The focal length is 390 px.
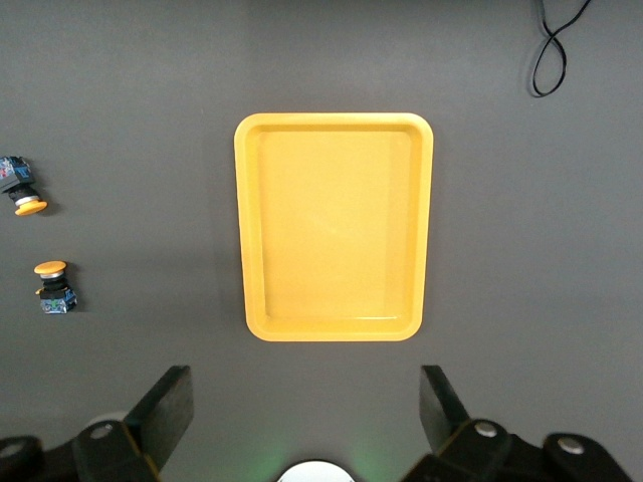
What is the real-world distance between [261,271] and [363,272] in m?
0.153

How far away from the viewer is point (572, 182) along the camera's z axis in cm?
55.0

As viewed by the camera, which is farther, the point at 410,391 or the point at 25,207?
the point at 410,391

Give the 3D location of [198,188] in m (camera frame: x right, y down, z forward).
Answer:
(-0.182, -0.079, 0.562)

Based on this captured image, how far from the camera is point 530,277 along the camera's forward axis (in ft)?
1.934

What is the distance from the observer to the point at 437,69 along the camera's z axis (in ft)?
1.685

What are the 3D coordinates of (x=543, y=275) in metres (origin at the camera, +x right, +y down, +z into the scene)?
(0.333, 0.051, 0.588)

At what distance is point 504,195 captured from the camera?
1.827ft

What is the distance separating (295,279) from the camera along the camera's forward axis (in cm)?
59.5

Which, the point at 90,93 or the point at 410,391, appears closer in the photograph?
the point at 90,93

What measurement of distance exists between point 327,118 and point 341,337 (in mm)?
320

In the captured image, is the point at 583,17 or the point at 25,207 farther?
the point at 25,207

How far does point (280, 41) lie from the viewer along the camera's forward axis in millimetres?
508

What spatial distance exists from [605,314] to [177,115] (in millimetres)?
710

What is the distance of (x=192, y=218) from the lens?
0.574 metres

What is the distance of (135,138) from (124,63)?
9.7cm

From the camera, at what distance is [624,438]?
0.665 metres

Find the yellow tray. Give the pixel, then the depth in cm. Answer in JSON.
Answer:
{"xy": [423, 220], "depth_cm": 54.3}
